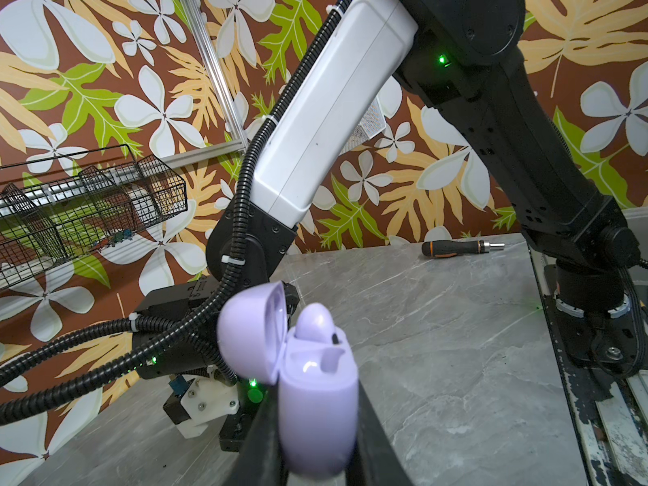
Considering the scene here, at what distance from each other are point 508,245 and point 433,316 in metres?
0.26

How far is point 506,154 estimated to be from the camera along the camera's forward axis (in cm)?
26.4

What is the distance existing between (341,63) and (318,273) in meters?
0.59

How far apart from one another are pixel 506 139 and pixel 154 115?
77.4 centimetres

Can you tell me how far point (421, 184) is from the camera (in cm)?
71.0

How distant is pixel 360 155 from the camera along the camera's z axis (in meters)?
0.75

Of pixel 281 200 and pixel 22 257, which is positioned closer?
pixel 281 200

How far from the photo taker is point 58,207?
1.641 feet

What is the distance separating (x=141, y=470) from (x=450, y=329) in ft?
1.58

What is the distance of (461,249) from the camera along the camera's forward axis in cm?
59.7

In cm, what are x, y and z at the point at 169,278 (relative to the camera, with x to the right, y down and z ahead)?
(-39.7, 8.4, 68.8)

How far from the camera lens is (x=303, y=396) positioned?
0.209 ft

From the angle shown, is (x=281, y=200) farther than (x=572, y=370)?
No

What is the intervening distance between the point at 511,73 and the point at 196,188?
2.478ft

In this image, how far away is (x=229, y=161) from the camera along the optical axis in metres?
0.88

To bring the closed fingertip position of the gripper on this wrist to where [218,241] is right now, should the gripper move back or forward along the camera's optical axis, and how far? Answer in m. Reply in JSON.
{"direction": "forward", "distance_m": 0.114}

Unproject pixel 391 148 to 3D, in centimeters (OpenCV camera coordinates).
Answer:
(17.2, -22.8, 70.4)

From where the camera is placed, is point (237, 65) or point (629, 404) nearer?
point (629, 404)

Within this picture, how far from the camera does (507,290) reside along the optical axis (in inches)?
18.34

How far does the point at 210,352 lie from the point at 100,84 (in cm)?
68.6

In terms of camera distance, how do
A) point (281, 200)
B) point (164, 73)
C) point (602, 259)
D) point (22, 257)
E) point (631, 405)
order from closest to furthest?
point (281, 200), point (631, 405), point (602, 259), point (22, 257), point (164, 73)

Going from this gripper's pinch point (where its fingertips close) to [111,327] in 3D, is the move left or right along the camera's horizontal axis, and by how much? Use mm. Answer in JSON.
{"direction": "left", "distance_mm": 167}

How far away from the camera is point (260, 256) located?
20.4 centimetres

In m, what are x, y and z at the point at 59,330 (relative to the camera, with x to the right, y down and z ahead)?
(-0.506, 0.156, 0.503)

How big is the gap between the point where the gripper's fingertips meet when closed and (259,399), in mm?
201

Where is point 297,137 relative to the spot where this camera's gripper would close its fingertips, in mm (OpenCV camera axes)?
(-16, -123, 105)

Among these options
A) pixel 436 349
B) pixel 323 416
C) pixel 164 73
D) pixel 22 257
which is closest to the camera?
pixel 323 416
